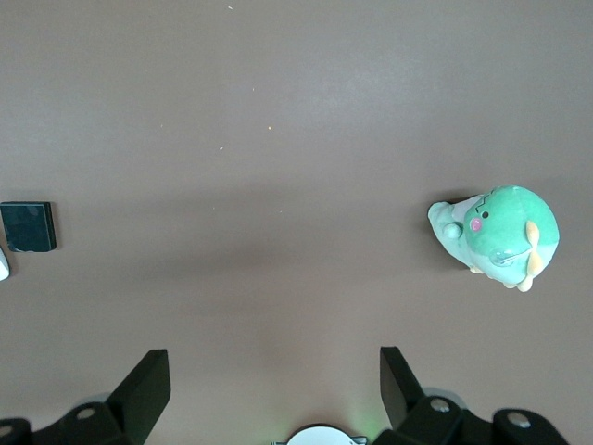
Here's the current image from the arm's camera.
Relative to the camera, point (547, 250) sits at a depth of 41.3 centimeters.
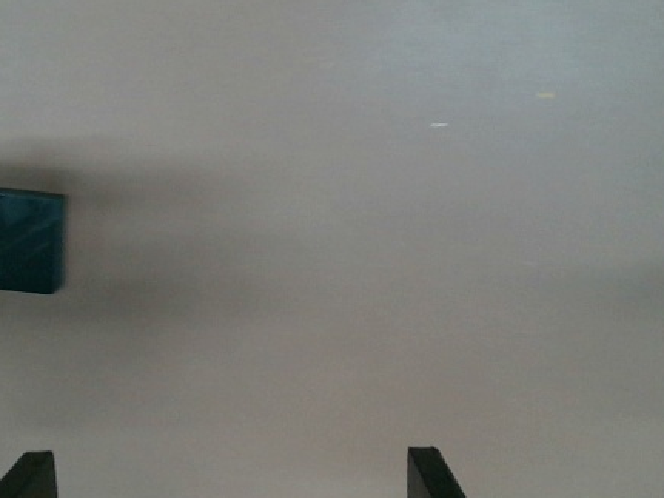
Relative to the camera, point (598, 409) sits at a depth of 53.9 centimeters.
